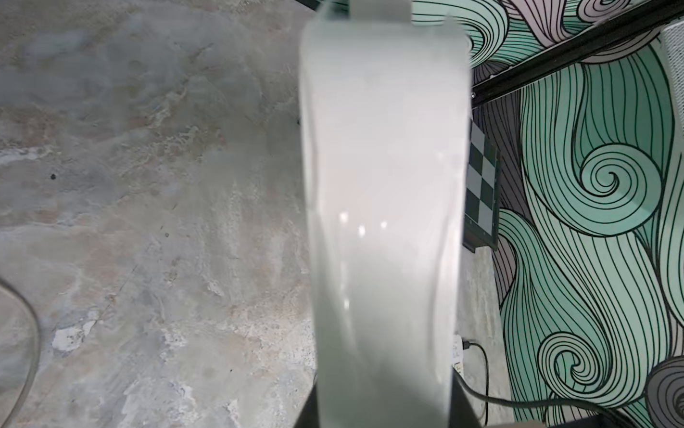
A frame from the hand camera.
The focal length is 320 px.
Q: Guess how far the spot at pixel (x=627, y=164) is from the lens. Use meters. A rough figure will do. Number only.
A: 0.46
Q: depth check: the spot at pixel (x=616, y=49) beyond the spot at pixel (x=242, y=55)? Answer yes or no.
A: Yes.
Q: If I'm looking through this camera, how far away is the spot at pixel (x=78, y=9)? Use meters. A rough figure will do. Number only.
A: 0.25
